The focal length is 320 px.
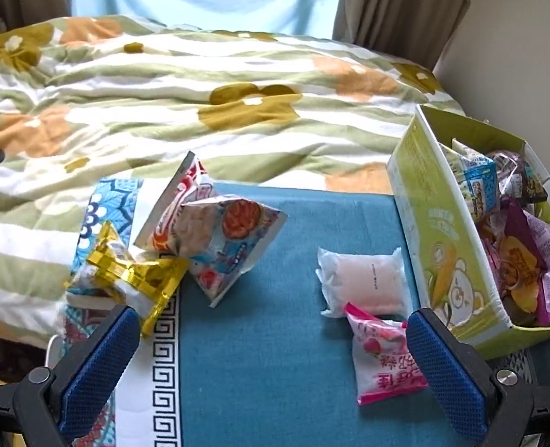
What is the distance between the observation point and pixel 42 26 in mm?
725

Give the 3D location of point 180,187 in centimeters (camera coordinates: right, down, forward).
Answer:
(-9.6, -3.7, 31.2)

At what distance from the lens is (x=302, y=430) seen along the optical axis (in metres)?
0.253

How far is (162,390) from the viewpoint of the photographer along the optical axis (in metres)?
0.255

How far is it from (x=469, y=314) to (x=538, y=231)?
0.368 feet

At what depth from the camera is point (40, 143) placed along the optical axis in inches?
24.57

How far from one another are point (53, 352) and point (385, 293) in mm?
342

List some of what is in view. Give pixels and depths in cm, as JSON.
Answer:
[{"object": "pink packet", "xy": [383, 362], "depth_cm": 27.6}, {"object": "white packet", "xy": [362, 281], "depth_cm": 32.1}, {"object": "blue cloth", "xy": [275, 444], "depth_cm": 24.2}, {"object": "gold-wrapped snack", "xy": [131, 272], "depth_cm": 26.8}]

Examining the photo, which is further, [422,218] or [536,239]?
[422,218]

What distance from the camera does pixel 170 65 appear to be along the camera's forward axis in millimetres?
820

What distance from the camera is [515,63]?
791mm

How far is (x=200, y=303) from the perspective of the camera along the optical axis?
0.313 metres

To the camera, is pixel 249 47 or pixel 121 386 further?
pixel 249 47

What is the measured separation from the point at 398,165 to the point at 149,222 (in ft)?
1.113

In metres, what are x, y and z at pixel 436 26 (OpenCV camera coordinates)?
(0.753, -0.913, 1.120)

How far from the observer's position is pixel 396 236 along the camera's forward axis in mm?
405

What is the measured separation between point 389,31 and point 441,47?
28.2cm

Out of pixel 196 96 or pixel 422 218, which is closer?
pixel 422 218
